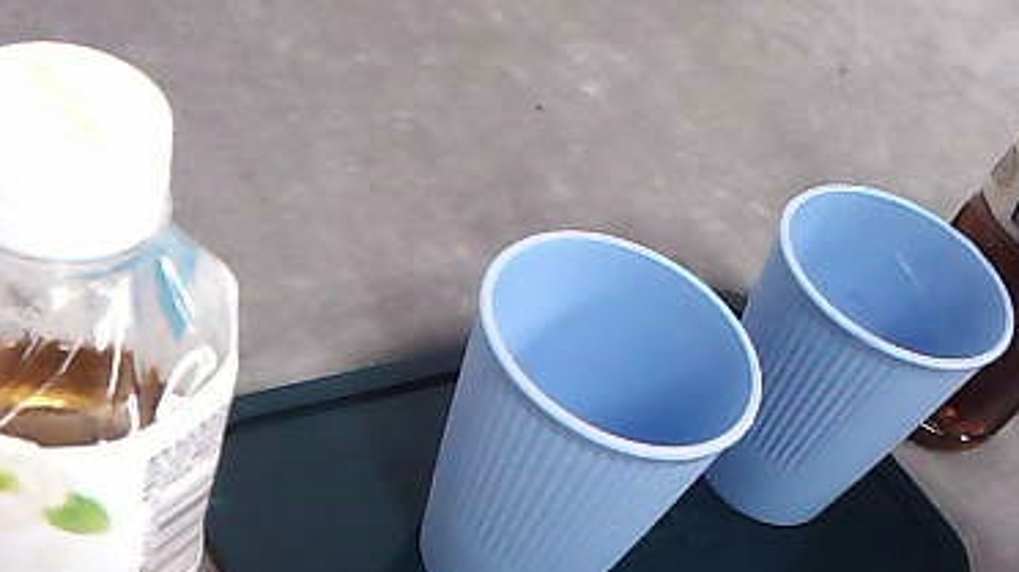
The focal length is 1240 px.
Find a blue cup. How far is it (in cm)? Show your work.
Pixel: (609, 376)
Edge pixels: (419, 546), (692, 273)
Apparent size = sqrt((692 - 419)**2 + (546 - 273)**2) = 386 px
Actual size ~ 12.1 cm
Depth = focal length * actual size / apparent size = 1240 * 12.1 / 386 = 38.9 cm
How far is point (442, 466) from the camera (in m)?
0.370
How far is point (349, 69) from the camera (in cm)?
57.7
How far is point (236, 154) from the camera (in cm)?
51.2
